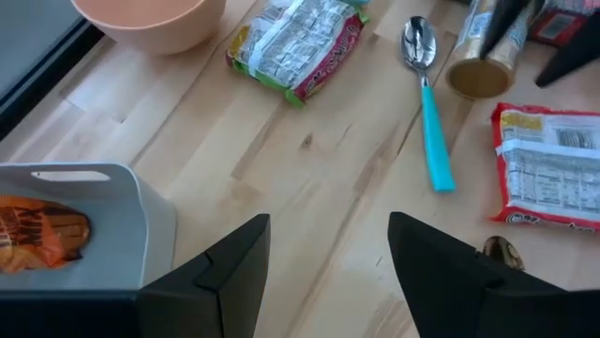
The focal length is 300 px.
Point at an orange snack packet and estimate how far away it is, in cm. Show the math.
Position in the image: (44, 228)
Opposite edges: (45, 201), (45, 268)
Size in pixels = 268 − 201 = 67 px
Real size ≈ 5.4 cm
Depth = focal length × real size ÷ size in pixels = 300 × 5.4 ÷ 67 = 24.2 cm
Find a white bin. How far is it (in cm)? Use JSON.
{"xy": [127, 250], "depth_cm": 27.3}
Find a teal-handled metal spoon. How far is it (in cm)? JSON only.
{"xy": [417, 40], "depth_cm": 32.0}
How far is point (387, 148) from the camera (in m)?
0.301
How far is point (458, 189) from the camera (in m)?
0.285
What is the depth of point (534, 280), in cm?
6.1
